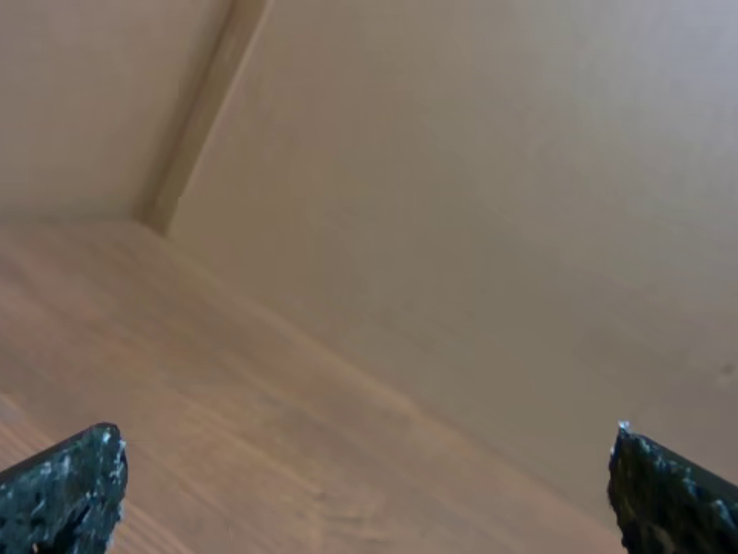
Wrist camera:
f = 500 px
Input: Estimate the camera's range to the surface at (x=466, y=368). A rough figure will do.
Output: About 64 centimetres from the camera.
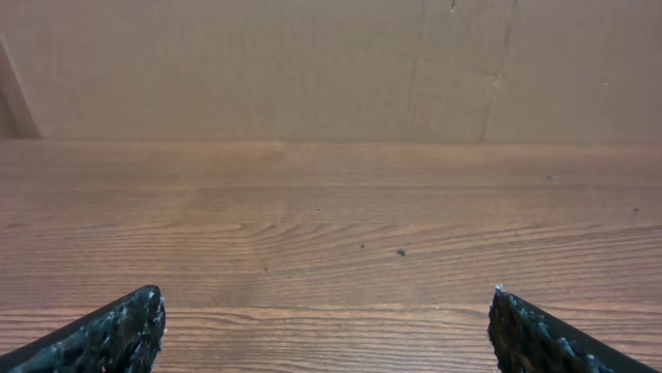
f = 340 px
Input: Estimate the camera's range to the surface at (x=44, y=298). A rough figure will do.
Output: About 30 centimetres from the camera.
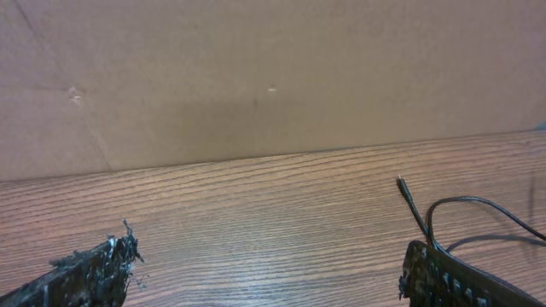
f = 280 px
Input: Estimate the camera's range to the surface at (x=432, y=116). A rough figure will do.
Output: About 39 centimetres from the camera.
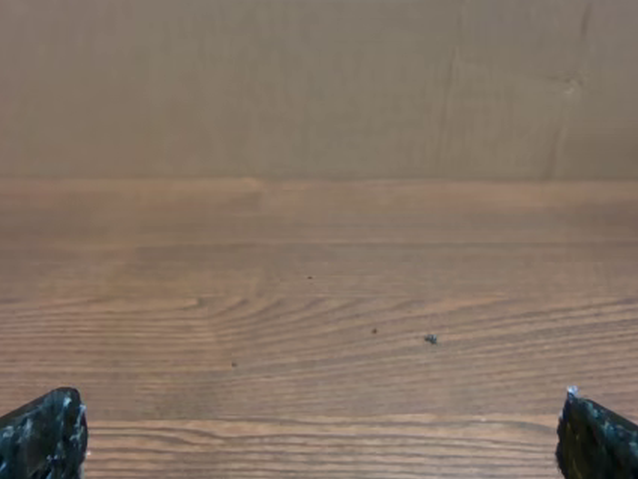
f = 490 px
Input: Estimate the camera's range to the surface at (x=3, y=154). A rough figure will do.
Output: About 62 centimetres from the camera.
